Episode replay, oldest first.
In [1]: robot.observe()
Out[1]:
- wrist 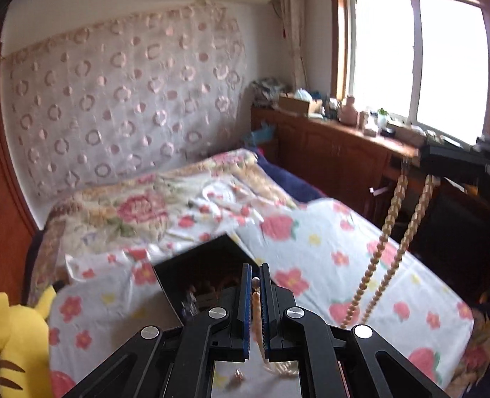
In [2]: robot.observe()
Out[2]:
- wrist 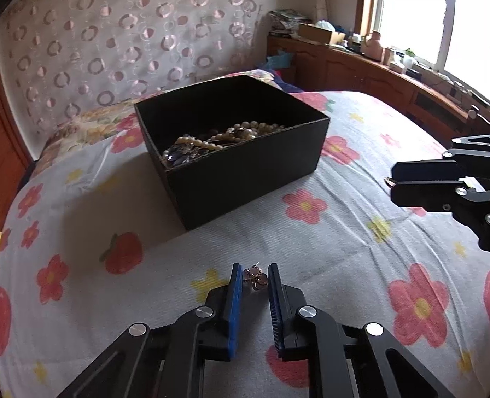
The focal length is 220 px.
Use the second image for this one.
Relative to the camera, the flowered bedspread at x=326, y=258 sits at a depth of 5.3in.
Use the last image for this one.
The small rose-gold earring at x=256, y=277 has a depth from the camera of 4.8in.
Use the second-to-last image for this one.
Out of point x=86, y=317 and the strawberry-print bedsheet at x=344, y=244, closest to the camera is point x=86, y=317.
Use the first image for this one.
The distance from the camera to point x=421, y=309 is 9.4in.
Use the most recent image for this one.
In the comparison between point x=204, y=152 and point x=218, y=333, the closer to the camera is point x=218, y=333.
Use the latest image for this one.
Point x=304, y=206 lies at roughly 6.5in from the camera.
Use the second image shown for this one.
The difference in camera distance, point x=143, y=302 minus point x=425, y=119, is -29.2in.
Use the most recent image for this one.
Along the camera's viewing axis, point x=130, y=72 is 56.3in out.
